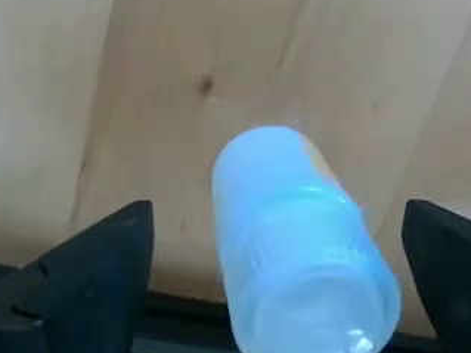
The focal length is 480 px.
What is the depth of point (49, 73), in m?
0.128
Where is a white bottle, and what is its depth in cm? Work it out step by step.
Pixel: (310, 284)
Endpoints: (226, 288), (362, 220)
Apparent span = sqrt((362 - 226)**2 + (288 - 220)**2) = 152 px
Actual span ~ 3.0 cm
Distance = focal length * actual span / apparent span = 480 * 3.0 / 152 = 9.5 cm
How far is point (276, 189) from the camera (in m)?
0.105
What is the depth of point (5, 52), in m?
0.125
